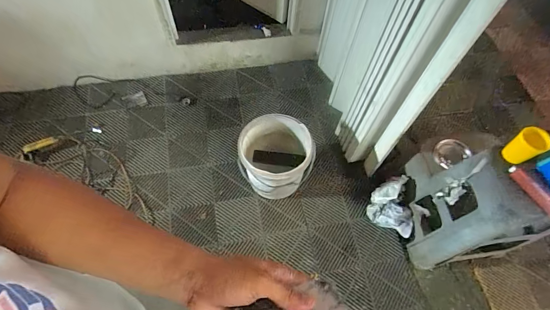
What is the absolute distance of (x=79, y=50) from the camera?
1.498 m

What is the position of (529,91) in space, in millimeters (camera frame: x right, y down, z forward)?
(1426, -358, 1763)

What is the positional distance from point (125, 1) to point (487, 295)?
6.667ft

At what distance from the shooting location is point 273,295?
0.323 metres

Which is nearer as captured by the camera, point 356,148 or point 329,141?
point 356,148

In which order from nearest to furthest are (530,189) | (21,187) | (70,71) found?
1. (21,187)
2. (530,189)
3. (70,71)

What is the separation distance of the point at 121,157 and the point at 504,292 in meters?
1.855

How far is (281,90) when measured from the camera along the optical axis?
1.834 m

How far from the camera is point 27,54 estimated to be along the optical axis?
4.821ft

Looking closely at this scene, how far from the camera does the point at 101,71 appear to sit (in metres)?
1.597

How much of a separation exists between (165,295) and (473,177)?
1.038 metres

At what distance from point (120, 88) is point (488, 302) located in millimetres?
2036

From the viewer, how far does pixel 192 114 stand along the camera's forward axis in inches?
66.69

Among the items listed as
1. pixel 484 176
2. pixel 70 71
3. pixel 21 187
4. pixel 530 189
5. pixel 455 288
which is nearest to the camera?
pixel 21 187

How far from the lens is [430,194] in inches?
49.02

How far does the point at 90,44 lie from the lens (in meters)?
1.498

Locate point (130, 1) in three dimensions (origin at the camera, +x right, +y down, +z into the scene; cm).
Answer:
(-62.1, -65.8, 135.1)

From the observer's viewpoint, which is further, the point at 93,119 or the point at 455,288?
the point at 93,119

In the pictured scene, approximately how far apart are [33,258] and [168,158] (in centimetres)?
129.2

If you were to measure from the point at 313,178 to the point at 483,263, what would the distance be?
85.9 centimetres

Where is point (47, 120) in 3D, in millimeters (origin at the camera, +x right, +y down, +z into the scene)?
(-1119, -172, 1551)

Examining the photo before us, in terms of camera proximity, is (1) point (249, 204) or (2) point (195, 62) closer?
(1) point (249, 204)

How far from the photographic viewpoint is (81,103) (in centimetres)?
164.7
